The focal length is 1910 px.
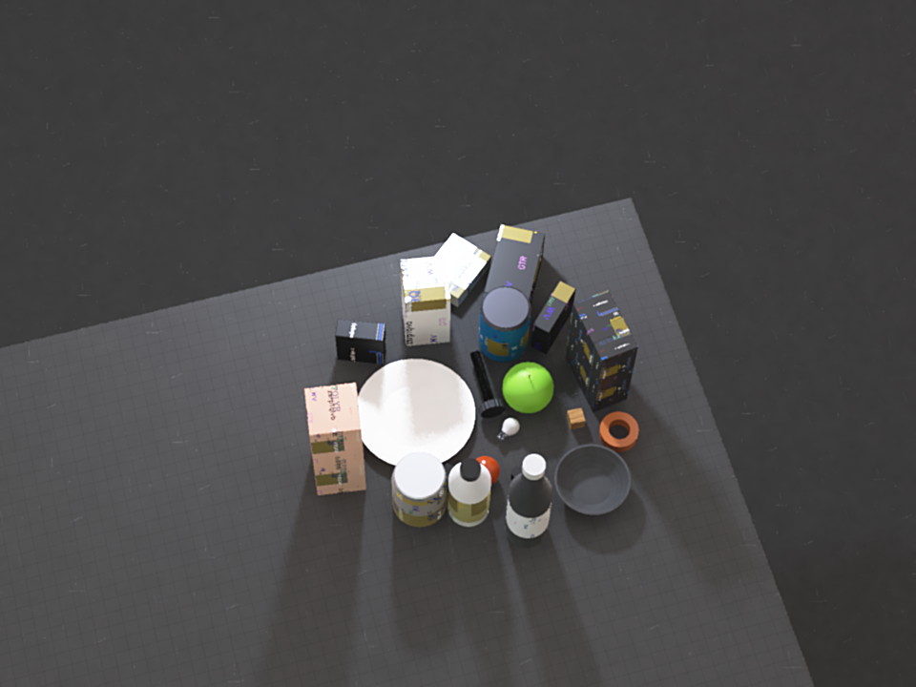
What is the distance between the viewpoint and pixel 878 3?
13.686ft

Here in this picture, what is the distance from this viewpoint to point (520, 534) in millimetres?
2671

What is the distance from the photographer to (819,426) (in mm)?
3709

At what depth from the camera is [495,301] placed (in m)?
2.77

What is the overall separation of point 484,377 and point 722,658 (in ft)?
1.75

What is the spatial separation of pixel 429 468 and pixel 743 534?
465mm

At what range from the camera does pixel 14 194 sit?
3.92 meters

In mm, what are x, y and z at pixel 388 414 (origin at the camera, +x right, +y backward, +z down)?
(-102, -2799, 104)

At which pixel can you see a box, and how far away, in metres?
(426,301), 2.735 metres

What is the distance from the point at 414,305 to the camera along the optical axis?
2743mm

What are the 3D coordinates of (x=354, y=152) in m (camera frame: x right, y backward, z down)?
(-0.216, -3.980, -0.399)

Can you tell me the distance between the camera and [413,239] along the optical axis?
12.755ft

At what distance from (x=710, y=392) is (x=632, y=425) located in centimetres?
98.9

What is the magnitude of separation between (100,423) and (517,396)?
2.006ft

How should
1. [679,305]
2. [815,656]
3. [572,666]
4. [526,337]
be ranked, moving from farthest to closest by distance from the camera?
1. [679,305]
2. [815,656]
3. [526,337]
4. [572,666]

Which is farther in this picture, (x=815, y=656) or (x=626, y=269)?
(x=815, y=656)

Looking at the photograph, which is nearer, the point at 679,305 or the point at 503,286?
the point at 503,286

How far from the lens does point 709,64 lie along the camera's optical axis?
13.426 ft
